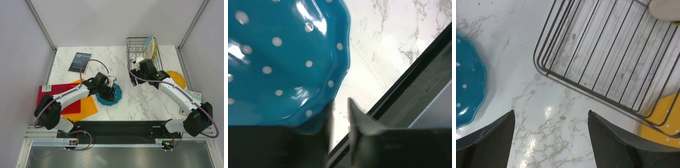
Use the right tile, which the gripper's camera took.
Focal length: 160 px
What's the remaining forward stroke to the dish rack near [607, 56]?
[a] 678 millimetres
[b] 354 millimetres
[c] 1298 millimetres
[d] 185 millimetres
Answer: [d] 185 millimetres
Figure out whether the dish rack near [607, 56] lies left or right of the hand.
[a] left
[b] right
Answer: [b] right
